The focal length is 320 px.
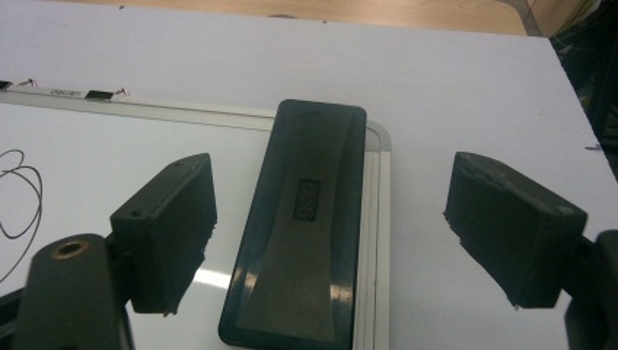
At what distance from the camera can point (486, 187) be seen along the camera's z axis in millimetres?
81

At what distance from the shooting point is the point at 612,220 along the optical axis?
179mm

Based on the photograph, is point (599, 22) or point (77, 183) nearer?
point (77, 183)

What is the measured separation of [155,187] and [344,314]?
0.272ft

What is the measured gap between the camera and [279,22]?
296mm

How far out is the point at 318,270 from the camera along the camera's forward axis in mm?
129

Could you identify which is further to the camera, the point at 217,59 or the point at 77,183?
the point at 217,59

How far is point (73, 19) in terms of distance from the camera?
0.979 feet

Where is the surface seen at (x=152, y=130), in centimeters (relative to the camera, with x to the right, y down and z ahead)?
(-10.3, -2.9, 20.9)

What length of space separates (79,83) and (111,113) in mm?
62

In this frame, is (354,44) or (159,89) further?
(354,44)

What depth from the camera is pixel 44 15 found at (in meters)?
0.303

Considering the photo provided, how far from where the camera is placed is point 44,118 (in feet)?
0.703

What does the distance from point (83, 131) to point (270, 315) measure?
7.09 inches

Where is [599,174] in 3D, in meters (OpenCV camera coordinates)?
(0.183, 0.000, 0.197)

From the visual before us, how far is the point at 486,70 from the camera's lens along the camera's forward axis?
25.5 cm

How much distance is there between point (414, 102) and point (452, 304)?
5.57 inches
